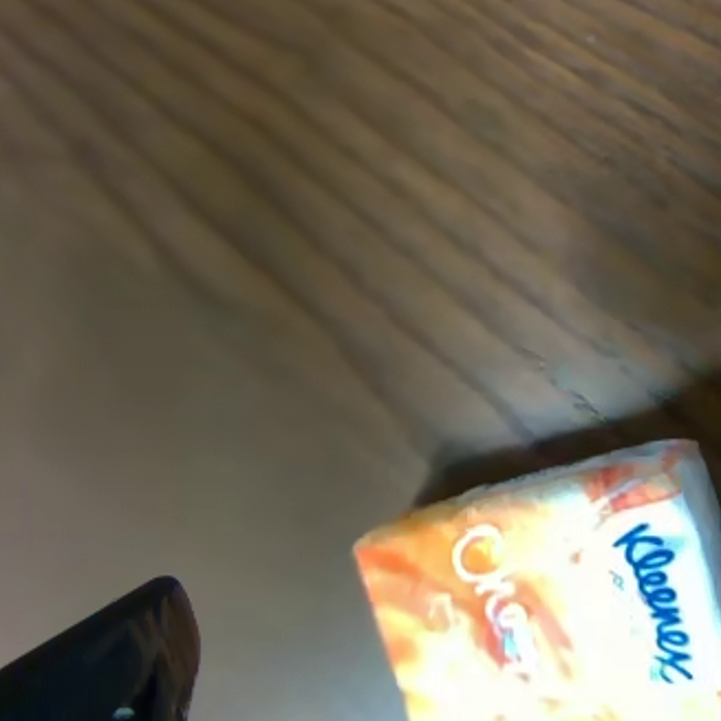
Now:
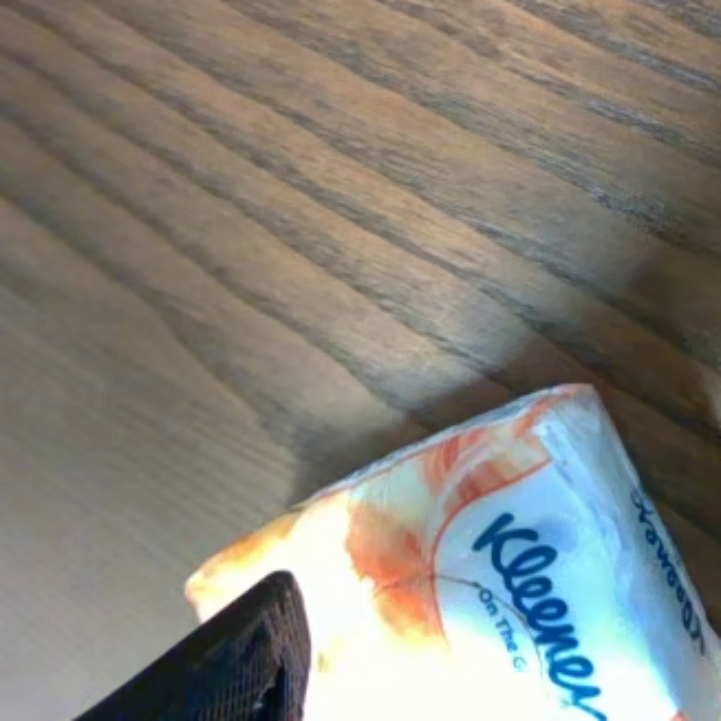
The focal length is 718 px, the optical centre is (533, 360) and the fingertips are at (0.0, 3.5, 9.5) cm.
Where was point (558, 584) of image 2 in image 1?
[672, 578]
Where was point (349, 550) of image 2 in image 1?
[514, 535]
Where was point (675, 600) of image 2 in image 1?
out of view
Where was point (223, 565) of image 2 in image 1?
[392, 536]
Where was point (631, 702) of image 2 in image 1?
[711, 667]
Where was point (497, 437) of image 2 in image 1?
[647, 469]
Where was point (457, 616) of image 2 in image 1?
[592, 598]
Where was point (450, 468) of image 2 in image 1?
[608, 486]
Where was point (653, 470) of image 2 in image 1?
out of view
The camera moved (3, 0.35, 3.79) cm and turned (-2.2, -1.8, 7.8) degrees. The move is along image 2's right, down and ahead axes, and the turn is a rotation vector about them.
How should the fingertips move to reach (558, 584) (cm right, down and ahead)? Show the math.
Match in image 1: (672, 578)
Lens distortion: small
Corrected for the turn = (672, 578) rotated by (2.2, 1.8, -7.8) degrees = (720, 528)
Shift in x = 720 - 558 = 162 px
Pixels from centre = 720 - 533 = 187 px
Depth = (focal length * move right - pixels from centre * move ahead) / shift = (718 * 3 - 187 * 3.79) / 162 = (2154 - 708.73) / 162 = 1445.27 / 162 = 8.9 cm
Right of the camera = (x - centre x) * depth / focal length = (558 - 533) * 8.9 / 718 = 0.3 cm
Down from the camera = (y - centre y) * depth / focal length = (584 - 360) * 8.9 / 718 = 2.8 cm
Offset = (right, down, depth) - fingertips = (0.3, 2.8, 8.9) - (0.0, 3.5, 9.5) = (0.3, -0.7, -0.6) cm
Would closing now pinch that exact spot? yes
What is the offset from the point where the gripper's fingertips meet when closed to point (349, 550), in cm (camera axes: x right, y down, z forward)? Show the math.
Match in image 1: (514, 535)
Lens distortion: small
Corrected for the turn = (514, 535) rotated by (2.2, 1.8, -7.8) degrees = (558, 506)
Shift in x = 558 - 349 = 209 px
Pixels from centre = 558 - 533 = 25 px
Depth = (focal length * move right - pixels from centre * move ahead) / shift = (718 * 3 - 25 * 3.79) / 209 = (2154 - 94.75) / 209 = 2059.25 / 209 = 9.9 cm
Right of the camera = (x - centre x) * depth / focal length = (349 - 533) * 9.9 / 718 = -2.5 cm
Down from the camera = (y - centre y) * depth / focal length = (550 - 360) * 9.9 / 718 = 2.6 cm
Offset = (right, down, depth) - fingertips = (-2.5, 2.6, 9.9) - (0.0, 3.5, 9.5) = (-2.5, -0.9, 0.4) cm
Would closing now pinch that exact spot? maybe
